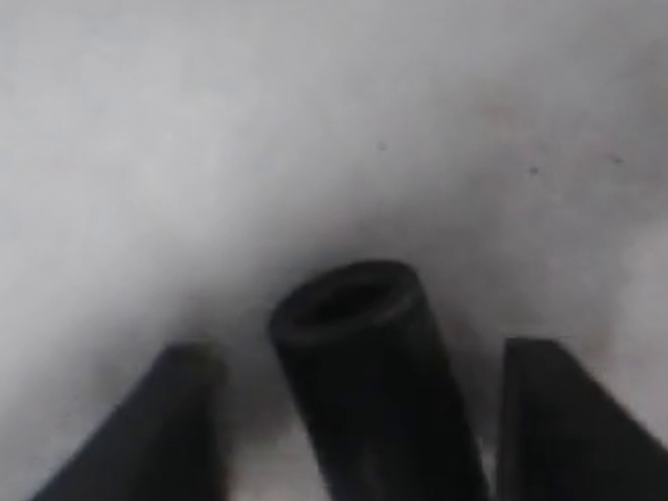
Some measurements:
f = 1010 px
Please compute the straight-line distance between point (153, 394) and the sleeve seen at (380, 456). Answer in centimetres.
2.6 centimetres
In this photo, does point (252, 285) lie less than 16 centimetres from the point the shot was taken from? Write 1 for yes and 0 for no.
1
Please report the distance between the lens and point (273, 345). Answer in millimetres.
114 millimetres
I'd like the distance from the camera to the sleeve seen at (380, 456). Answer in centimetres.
11.2 centimetres
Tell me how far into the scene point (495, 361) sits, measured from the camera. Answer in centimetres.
12.7 centimetres
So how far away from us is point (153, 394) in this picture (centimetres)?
10.3 centimetres
